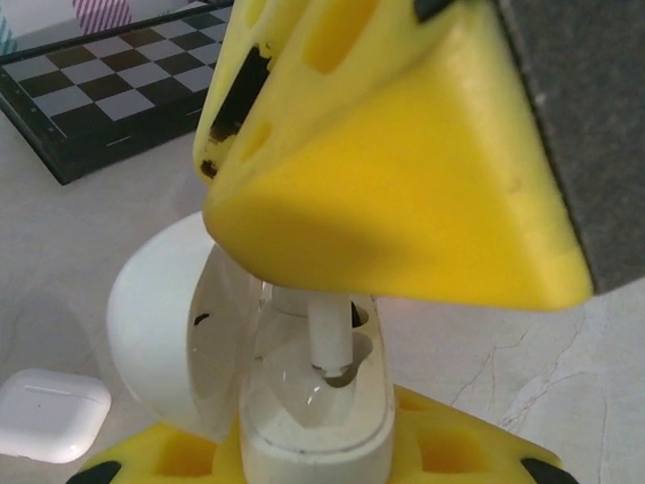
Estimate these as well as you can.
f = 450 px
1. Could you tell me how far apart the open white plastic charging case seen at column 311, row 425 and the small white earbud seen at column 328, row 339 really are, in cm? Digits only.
1.3
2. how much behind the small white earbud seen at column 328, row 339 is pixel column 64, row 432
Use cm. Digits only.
16.0
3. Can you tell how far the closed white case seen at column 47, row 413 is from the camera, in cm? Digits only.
22.7
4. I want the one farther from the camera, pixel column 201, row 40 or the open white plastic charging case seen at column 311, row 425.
pixel column 201, row 40
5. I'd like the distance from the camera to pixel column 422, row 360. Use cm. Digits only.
28.4
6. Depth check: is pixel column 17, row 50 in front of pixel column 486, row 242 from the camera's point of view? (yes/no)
No
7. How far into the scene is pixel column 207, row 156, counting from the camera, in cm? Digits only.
6.5
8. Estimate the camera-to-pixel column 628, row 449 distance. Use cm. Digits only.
25.3
